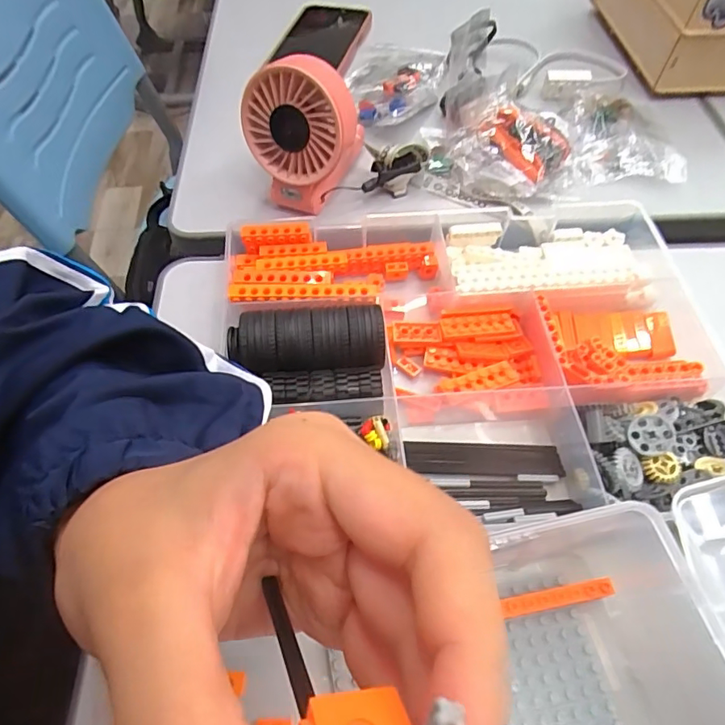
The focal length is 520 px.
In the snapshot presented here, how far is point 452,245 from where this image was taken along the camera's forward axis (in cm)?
38.7

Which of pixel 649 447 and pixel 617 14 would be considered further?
pixel 617 14

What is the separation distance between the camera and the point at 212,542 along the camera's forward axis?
0.111m

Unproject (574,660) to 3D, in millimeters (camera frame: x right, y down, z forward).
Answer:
(102, 144, 247)

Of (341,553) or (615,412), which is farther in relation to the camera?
(615,412)

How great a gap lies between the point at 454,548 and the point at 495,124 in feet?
1.452

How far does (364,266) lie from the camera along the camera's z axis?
37.2 centimetres

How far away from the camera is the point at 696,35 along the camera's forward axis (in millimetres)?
489

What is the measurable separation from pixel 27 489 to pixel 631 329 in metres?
0.352

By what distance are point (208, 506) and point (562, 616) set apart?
21.9cm

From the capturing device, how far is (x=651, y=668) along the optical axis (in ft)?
0.824

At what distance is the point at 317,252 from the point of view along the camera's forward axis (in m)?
0.360

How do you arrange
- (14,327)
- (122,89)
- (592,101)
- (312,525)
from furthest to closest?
(122,89), (592,101), (14,327), (312,525)

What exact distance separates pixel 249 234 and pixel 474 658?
32.3 cm

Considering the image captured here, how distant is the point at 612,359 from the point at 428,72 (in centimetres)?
35.4

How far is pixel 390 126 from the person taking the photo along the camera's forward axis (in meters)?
0.471

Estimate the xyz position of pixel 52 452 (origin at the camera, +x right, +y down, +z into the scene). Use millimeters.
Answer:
(-99, 29, 160)

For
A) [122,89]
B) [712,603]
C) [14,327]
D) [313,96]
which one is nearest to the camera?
[712,603]

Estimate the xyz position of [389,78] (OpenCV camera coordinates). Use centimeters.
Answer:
(2.4, -26.7, 50.0)

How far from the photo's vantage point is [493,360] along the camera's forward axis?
332mm

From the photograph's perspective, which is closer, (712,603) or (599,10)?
(712,603)

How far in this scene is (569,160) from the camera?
0.463 m

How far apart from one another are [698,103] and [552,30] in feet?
0.855
